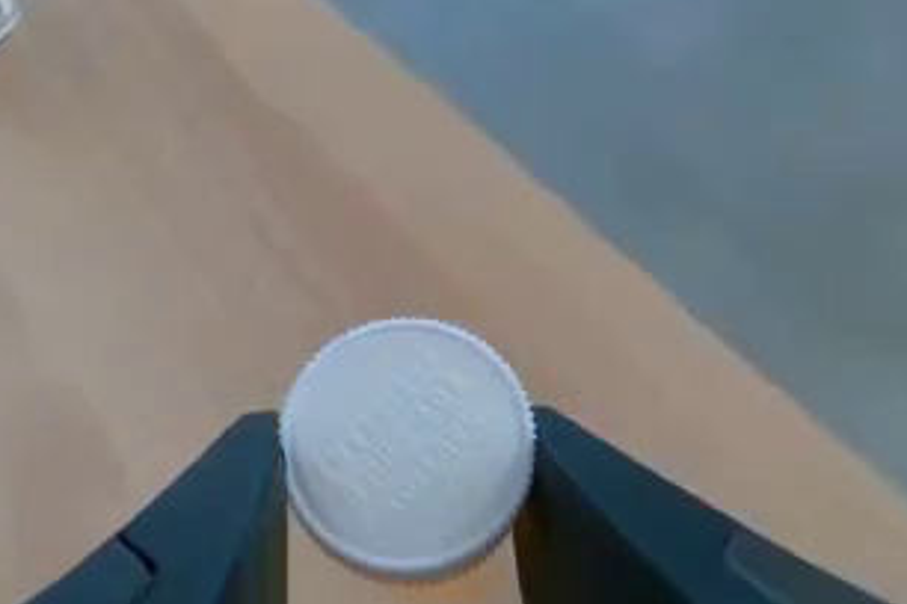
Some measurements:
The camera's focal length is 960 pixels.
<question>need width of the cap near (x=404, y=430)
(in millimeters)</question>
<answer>~24 millimeters</answer>
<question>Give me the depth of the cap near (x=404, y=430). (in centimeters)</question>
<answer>~9.5 centimeters</answer>
